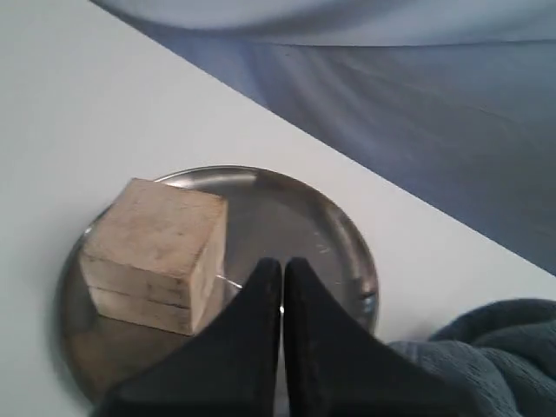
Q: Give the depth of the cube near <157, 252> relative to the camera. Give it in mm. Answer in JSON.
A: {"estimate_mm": 292}
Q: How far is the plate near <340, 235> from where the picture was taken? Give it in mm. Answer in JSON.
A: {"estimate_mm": 405}
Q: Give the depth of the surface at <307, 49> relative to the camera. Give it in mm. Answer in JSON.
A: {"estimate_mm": 1033}
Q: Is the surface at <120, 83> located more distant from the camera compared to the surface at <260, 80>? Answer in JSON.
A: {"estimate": false}
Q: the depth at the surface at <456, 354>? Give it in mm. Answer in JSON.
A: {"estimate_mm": 261}
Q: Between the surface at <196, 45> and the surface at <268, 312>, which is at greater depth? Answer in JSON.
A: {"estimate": "surface at <196, 45>"}
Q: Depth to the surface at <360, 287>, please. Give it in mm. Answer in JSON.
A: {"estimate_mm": 369}
